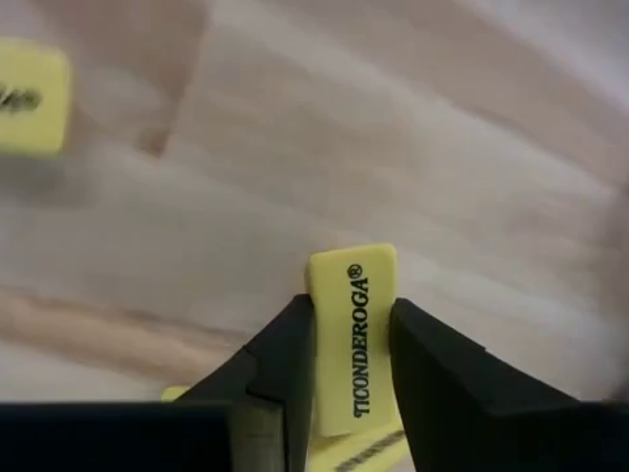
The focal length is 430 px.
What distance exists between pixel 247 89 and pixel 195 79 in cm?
1.3

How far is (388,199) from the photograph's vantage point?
0.130 m

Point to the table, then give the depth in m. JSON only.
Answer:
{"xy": [413, 172], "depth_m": 0.130}

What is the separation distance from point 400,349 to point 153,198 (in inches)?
2.92

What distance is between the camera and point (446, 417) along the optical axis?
0.068m

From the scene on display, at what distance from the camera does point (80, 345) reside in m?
0.119

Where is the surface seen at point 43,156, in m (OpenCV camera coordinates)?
(-0.067, -0.020, 0.104)

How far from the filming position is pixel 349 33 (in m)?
0.115

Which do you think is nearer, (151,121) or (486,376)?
(486,376)

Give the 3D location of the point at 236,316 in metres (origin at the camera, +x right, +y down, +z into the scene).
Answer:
(-0.024, 0.024, 0.128)

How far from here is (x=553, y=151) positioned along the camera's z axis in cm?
14.1

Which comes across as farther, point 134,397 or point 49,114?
point 134,397

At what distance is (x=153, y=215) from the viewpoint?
115mm

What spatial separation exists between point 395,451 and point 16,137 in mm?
140

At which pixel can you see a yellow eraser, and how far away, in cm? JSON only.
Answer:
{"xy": [354, 340], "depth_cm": 10.1}

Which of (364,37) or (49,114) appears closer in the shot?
(49,114)

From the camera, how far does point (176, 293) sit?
0.122 m

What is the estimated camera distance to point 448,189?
135mm

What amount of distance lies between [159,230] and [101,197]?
0.055ft
